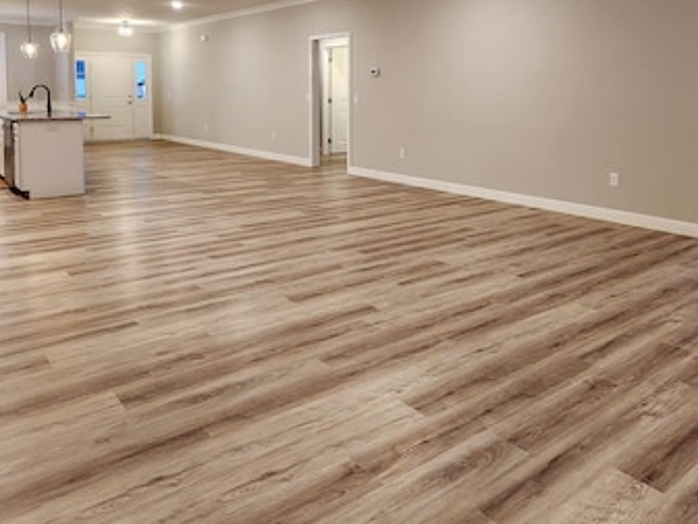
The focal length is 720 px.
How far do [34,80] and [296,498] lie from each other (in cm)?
1519

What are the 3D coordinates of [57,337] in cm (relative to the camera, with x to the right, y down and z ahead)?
(-148, 38, 375)

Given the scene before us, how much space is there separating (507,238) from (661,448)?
3.72m

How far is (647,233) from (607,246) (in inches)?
30.0

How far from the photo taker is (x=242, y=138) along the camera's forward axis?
13.2 meters

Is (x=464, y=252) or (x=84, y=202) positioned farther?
(x=84, y=202)

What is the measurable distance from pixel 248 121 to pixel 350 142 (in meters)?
3.14

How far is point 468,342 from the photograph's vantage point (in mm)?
3615

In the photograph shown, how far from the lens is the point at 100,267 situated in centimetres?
522

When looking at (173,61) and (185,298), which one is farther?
(173,61)

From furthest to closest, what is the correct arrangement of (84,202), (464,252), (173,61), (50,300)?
1. (173,61)
2. (84,202)
3. (464,252)
4. (50,300)

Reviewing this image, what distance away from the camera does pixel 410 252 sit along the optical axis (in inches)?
220

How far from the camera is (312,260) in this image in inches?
211

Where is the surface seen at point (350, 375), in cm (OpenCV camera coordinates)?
(1, 51, 322)

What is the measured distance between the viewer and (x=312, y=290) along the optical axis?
4589 mm

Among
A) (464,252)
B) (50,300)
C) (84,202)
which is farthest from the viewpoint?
(84,202)

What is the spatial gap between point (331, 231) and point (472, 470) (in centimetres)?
418

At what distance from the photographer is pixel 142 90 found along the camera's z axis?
16355mm

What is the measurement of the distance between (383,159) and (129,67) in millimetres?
8585

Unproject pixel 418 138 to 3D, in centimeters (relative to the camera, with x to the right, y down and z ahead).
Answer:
(91, -160, 925)

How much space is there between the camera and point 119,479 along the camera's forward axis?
238 centimetres

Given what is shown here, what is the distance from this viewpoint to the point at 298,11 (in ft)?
36.9

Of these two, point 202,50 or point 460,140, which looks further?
point 202,50
